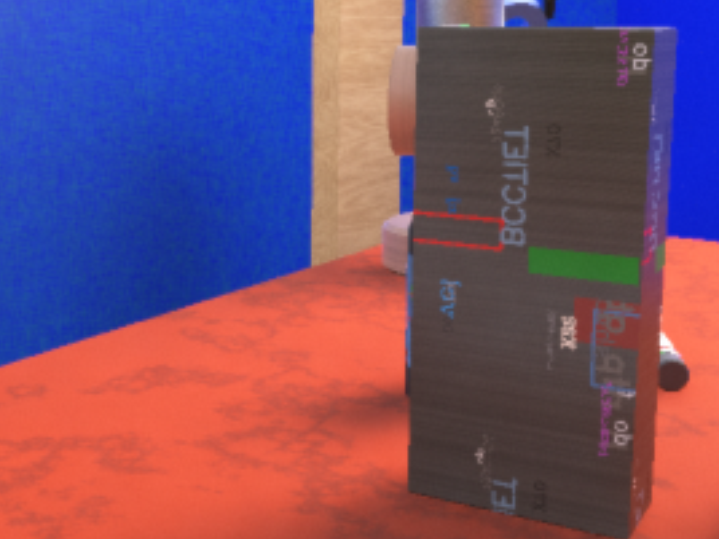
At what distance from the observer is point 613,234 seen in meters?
0.40

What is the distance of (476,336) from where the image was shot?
16.80 inches

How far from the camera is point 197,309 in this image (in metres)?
0.72

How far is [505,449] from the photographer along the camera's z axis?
1.411 ft

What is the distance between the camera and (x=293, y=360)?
61.9cm

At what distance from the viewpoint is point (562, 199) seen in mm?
402

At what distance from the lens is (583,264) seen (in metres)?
0.40

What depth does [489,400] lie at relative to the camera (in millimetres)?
429

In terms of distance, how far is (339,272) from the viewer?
0.83 metres
